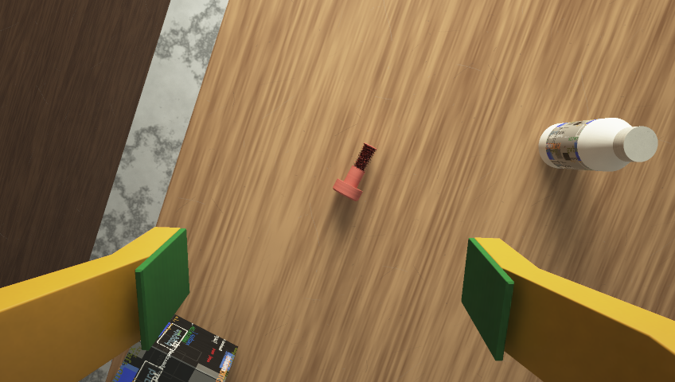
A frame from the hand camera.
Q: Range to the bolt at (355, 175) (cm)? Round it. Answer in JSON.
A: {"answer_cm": 44}
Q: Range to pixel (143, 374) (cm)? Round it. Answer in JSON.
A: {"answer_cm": 39}
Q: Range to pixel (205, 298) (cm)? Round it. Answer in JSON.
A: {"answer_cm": 47}
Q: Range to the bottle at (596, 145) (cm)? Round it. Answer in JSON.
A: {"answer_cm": 38}
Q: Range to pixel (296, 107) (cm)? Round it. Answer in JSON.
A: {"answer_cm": 45}
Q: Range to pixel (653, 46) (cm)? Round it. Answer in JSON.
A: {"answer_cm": 47}
